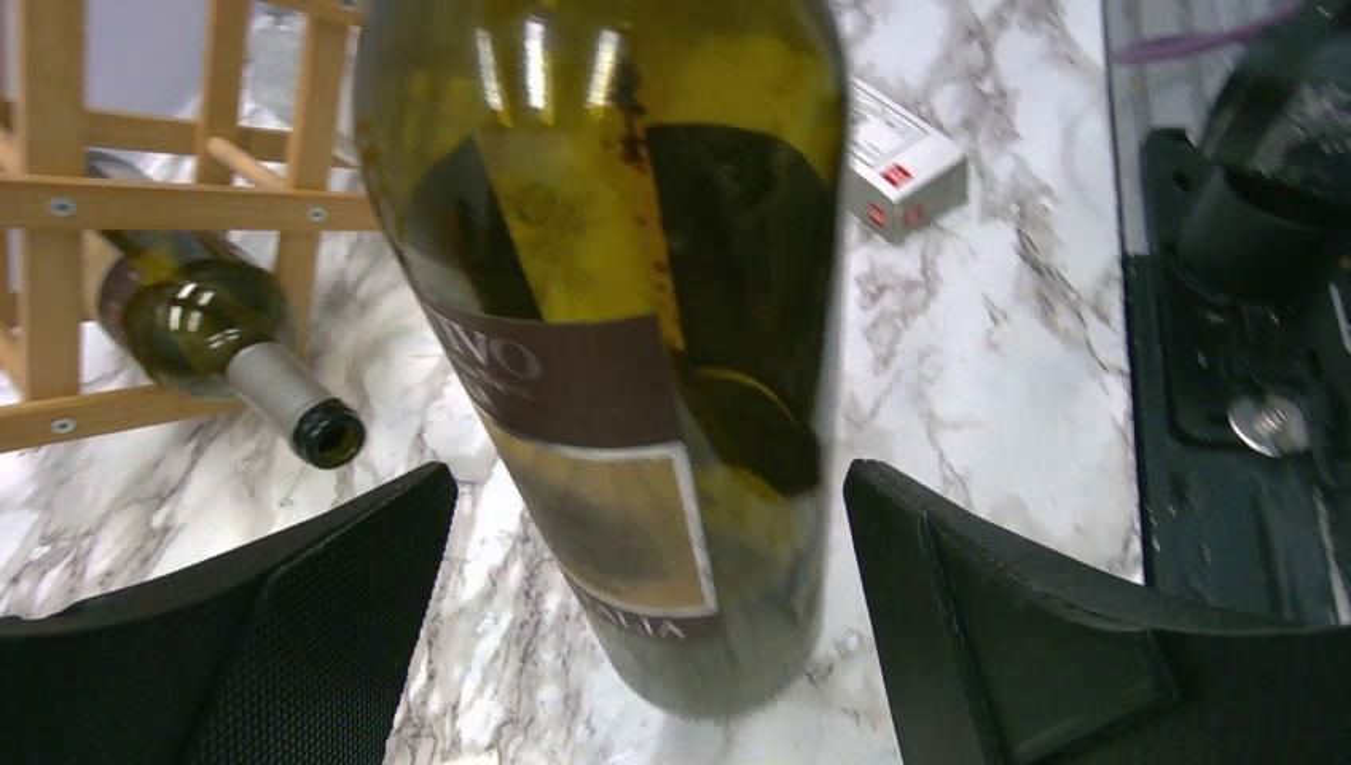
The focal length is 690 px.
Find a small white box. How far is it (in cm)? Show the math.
Position in the image: (907, 163)
Endpoints: (858, 217), (922, 121)
Size in pixels = sqrt((922 - 858)**2 + (217 - 121)**2) = 115 px
Actual size ~ 6.2 cm
Distance from the camera = focal length * actual size / size in pixels = 690 * 6.2 / 115 = 37.2 cm
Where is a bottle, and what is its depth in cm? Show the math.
Position in the image: (190, 306)
Endpoints: (183, 392), (272, 276)
Size in pixels = sqrt((272 - 183)**2 + (392 - 276)**2) = 146 px
Actual size ~ 6.9 cm
Distance from the camera = focal length * actual size / size in pixels = 690 * 6.9 / 146 = 32.6 cm
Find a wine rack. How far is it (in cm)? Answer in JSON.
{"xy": [58, 203], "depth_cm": 27.7}
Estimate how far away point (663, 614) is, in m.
0.151
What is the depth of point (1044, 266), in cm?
36.5
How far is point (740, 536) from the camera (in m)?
0.132
